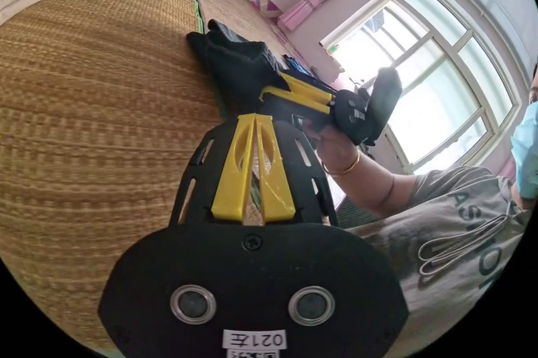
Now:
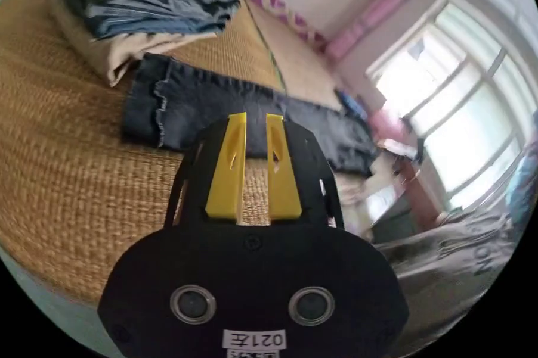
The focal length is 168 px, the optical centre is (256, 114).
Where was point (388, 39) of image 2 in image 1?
[346, 10]
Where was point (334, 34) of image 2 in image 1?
[289, 4]
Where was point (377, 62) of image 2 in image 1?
[333, 33]
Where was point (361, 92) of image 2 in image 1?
[314, 63]
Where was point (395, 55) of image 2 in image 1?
[352, 26]
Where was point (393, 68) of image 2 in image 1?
[350, 40]
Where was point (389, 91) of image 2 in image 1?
[344, 62]
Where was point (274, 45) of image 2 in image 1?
[207, 1]
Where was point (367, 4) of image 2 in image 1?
out of view
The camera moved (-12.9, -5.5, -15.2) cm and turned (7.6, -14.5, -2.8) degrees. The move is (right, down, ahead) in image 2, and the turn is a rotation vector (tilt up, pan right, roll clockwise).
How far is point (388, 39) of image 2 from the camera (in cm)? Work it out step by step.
Match in image 1: (346, 10)
Lens distortion: too large to triangulate
Depth ≈ 184.3 cm
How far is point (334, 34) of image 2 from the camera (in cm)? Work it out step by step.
Match in image 1: (289, 4)
Lens distortion: too large to triangulate
Depth ≈ 249.2 cm
